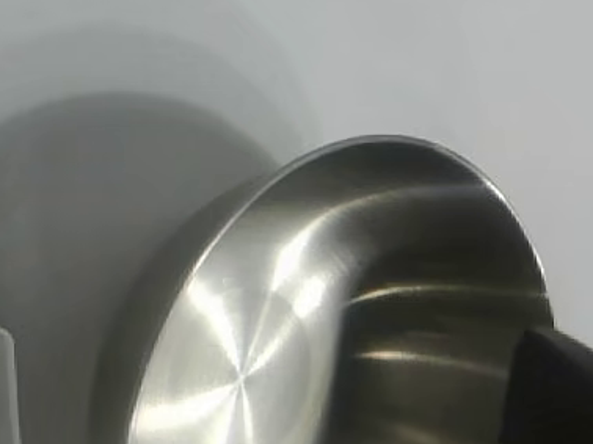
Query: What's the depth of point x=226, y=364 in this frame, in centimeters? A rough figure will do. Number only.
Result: 36
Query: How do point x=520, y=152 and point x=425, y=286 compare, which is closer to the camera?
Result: point x=425, y=286
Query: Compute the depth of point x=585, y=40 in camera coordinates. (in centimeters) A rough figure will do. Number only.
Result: 51
